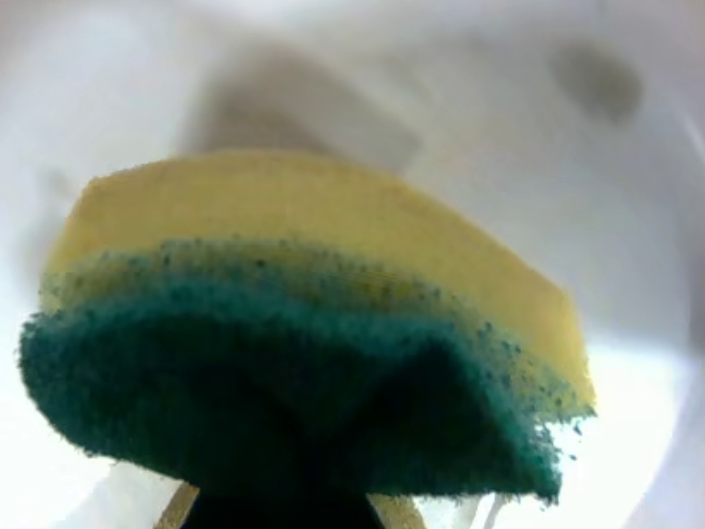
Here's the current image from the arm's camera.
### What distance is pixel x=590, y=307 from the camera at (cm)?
Looks like 12.3 centimetres.

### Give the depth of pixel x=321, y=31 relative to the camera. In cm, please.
Around 9.9 centimetres.

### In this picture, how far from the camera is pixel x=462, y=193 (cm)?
11.2 centimetres.

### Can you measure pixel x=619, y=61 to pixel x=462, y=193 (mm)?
Straight line: 37 millimetres.

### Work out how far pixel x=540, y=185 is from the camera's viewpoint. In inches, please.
Pixel x=540, y=185 sits about 4.6 inches away.

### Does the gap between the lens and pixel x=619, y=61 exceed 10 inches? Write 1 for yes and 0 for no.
0

